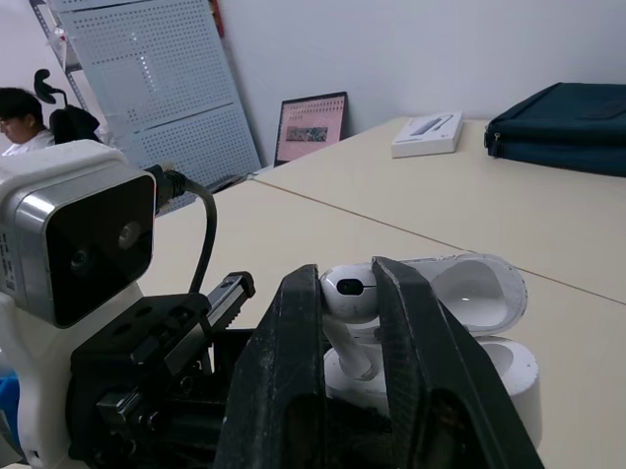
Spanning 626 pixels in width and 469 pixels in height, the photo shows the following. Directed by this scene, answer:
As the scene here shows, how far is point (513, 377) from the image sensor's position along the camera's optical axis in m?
0.08

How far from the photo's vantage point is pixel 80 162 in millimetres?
111

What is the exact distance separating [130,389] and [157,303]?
36 mm

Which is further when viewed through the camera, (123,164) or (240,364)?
(123,164)

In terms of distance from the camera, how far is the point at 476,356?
63 mm

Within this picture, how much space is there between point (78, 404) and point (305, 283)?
0.09m

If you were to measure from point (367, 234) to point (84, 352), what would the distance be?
1.226 ft

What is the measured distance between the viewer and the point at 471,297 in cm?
9.7

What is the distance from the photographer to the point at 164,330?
0.13 m

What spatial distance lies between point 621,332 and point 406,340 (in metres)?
0.28

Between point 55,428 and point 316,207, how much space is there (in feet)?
1.56

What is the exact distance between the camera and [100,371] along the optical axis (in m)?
0.11

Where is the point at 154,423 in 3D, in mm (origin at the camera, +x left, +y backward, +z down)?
(46, -111, 55)

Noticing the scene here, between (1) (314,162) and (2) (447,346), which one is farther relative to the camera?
(1) (314,162)

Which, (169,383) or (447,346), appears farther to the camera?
(169,383)

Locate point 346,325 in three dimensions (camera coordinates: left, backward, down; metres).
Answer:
(-0.008, -0.096, 0.023)

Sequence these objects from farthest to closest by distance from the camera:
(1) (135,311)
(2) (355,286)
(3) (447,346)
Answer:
(1) (135,311)
(2) (355,286)
(3) (447,346)

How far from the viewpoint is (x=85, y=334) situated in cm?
12.5

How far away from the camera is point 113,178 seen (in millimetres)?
115

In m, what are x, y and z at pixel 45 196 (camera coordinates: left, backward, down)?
(0.068, -0.097, -0.010)

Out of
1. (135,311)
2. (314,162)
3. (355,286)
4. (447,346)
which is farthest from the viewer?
(314,162)

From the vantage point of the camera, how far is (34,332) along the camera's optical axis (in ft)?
0.36

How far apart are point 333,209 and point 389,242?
14.2 centimetres
